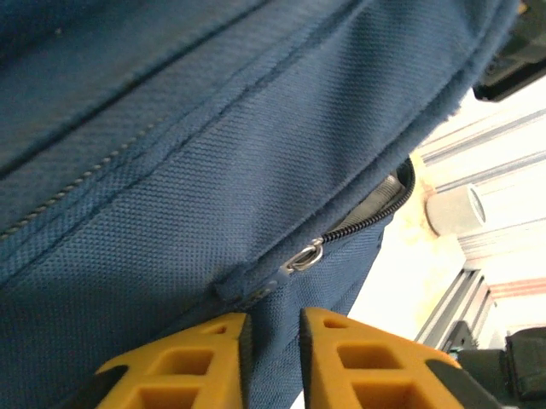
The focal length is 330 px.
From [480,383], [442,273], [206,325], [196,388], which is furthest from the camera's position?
[442,273]

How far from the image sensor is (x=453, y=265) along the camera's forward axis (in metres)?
0.578

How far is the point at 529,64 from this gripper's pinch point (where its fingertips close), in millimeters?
129

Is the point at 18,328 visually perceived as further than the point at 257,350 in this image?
No

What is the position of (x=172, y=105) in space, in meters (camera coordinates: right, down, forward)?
(-0.018, -0.018, 0.061)

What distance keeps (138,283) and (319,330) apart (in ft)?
0.137

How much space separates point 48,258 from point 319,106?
0.063m

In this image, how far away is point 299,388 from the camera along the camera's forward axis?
0.363ft

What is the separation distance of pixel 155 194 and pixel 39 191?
20 mm

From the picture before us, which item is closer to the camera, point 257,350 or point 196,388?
point 196,388

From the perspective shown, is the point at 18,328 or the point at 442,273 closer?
the point at 18,328

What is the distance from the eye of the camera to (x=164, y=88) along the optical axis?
60 mm

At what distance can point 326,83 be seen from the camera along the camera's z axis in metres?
0.072

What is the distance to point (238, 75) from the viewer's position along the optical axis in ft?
0.204

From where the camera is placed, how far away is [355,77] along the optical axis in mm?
73

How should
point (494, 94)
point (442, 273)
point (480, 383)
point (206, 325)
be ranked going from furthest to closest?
point (442, 273), point (480, 383), point (494, 94), point (206, 325)

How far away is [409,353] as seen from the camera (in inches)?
2.58

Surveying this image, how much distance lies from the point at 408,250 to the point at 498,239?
1.012ft

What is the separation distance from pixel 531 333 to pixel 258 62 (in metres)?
0.477

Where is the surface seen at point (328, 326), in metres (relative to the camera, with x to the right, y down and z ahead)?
(0.014, 0.030, 0.081)

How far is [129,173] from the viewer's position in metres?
0.063

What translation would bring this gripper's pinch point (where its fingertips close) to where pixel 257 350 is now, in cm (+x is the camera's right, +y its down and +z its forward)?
(-0.4, 0.8, 0.2)

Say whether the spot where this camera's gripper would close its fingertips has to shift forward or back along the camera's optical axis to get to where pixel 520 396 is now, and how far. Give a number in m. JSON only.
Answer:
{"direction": "forward", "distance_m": 0.266}

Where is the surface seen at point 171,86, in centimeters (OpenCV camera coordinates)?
(-1.8, -2.1, 6.1)

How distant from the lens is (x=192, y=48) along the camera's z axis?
0.060 meters

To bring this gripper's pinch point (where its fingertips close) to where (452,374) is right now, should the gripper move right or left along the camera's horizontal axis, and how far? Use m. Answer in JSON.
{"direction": "right", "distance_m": 0.032}

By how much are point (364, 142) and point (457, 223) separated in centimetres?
54.7
